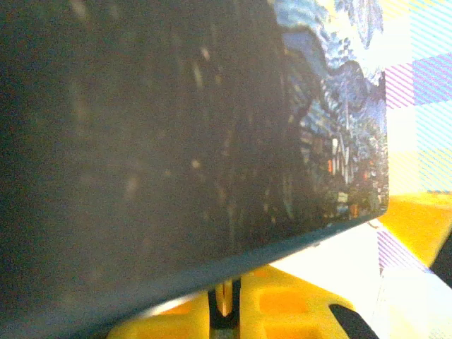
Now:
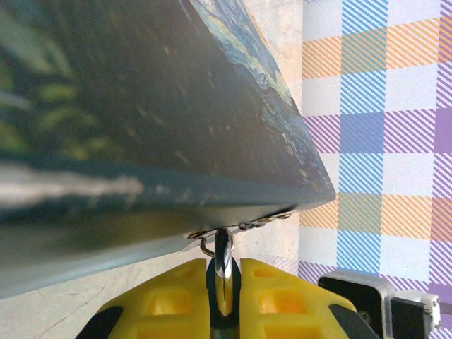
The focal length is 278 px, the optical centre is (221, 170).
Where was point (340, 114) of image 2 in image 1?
[412, 61]
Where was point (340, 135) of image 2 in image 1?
[413, 85]
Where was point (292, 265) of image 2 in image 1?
[372, 236]
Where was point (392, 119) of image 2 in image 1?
out of view
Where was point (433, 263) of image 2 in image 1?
out of view
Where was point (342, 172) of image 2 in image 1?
[421, 128]
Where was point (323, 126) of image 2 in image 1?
[390, 78]
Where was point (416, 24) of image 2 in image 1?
out of view
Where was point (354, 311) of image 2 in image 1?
on the gripper
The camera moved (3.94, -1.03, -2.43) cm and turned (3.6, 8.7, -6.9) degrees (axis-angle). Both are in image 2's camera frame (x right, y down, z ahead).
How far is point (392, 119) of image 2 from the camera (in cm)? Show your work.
Match in image 1: out of view, so can't triangulate
Depth ≈ 57.8 cm
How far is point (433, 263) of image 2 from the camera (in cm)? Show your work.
Match in image 1: out of view, so can't triangulate
Depth ≈ 55.6 cm
